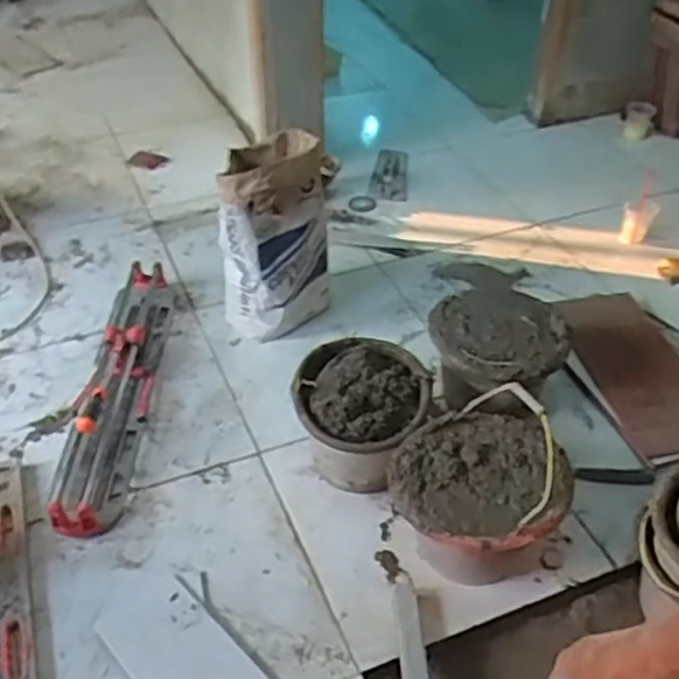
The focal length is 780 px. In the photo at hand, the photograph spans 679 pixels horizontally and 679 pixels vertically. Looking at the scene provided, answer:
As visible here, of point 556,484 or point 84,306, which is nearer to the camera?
point 556,484

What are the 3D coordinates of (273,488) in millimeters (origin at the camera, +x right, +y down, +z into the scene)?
(-131, 298, 1546)

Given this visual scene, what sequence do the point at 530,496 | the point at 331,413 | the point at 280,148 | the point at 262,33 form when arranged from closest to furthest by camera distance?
1. the point at 530,496
2. the point at 331,413
3. the point at 280,148
4. the point at 262,33

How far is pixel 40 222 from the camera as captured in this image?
2349 mm

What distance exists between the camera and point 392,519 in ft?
4.811

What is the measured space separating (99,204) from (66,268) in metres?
0.385

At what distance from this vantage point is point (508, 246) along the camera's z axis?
2.230 metres

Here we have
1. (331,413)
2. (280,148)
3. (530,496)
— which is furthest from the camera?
(280,148)

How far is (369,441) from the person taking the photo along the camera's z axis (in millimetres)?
1388

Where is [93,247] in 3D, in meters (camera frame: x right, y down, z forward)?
(-0.717, -0.266, 2.274)

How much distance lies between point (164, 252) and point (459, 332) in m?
1.029

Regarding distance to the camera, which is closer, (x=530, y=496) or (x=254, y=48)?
(x=530, y=496)

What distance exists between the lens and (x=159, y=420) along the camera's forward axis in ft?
5.526

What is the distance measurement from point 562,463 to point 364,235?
43.86 inches

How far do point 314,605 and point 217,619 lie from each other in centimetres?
16.8

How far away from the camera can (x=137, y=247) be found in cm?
225.9

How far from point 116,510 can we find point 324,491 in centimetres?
40.4

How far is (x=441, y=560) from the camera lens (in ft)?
4.654

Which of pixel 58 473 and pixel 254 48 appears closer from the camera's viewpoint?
pixel 58 473

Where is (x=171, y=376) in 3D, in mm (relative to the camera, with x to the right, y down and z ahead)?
(-389, 85, 1795)

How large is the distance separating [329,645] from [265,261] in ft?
2.779

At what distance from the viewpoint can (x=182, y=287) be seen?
83.62 inches

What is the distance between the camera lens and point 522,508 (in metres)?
1.267
